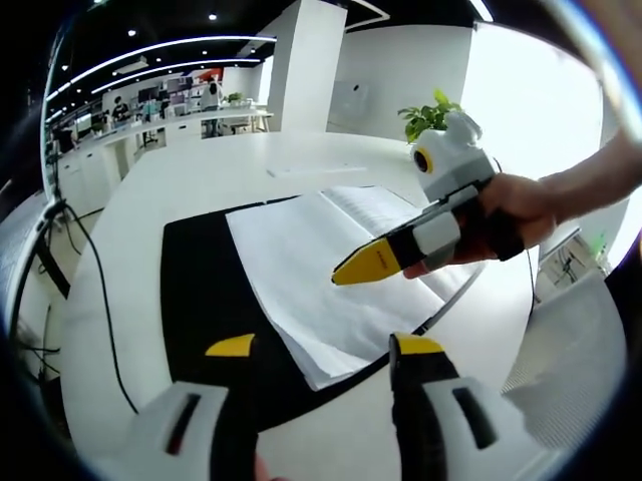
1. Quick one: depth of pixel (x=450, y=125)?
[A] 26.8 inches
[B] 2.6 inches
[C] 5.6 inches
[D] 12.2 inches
C
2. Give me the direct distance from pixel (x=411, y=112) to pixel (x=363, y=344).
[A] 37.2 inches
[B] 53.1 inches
A
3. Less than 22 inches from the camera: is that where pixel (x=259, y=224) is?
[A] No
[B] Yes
B
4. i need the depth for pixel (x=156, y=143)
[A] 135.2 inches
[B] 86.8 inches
A
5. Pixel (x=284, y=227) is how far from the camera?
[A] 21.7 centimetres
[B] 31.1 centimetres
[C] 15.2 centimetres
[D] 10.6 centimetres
B
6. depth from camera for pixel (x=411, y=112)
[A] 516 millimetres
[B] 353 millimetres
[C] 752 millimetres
C
